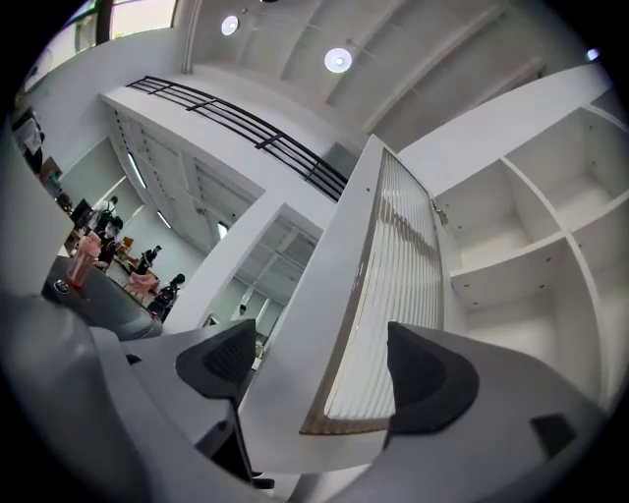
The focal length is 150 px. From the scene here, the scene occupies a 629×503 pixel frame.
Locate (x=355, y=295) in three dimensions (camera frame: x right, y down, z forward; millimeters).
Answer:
(34, 39, 121)

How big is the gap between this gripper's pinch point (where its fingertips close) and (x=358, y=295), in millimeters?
49

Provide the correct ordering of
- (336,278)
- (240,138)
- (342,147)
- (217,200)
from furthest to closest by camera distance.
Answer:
(342,147) → (217,200) → (240,138) → (336,278)

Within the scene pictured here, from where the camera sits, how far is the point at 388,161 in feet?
1.084

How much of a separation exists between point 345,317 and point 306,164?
2.599 meters

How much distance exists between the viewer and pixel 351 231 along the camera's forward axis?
15.0 cm

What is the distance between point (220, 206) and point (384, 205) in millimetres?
3107

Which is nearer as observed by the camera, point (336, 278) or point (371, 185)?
point (336, 278)

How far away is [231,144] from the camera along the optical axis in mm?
1382

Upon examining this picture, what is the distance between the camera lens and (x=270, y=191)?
1422 millimetres

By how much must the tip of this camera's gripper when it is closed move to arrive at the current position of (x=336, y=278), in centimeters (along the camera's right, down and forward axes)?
(2.5, -2.8, 1.8)

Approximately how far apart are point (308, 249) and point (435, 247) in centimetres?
212.9

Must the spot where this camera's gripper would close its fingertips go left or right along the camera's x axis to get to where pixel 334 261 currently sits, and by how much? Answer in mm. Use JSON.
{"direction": "right", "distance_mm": 24}

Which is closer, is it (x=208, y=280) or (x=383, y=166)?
(x=383, y=166)

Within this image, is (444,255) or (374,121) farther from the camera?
(374,121)

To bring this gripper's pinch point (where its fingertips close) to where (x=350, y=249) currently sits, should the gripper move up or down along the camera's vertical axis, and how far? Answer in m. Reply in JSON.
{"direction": "up", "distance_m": 0.054}

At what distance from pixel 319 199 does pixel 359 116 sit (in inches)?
143.22

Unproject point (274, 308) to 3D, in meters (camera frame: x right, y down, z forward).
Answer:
(-1.773, 2.598, 6.146)

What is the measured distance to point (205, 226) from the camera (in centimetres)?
346.3

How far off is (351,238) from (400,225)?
0.143 metres

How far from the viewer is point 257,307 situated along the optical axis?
5.760 meters

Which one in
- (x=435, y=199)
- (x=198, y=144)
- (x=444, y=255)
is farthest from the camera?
(x=198, y=144)

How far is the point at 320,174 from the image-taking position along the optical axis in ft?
7.716

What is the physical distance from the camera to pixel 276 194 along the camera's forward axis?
1.440 meters

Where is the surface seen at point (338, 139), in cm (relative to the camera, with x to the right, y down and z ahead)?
(55.5, -263.1, 302.2)

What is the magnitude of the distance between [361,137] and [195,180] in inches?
160.21

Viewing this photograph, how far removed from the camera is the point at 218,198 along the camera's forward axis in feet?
7.748
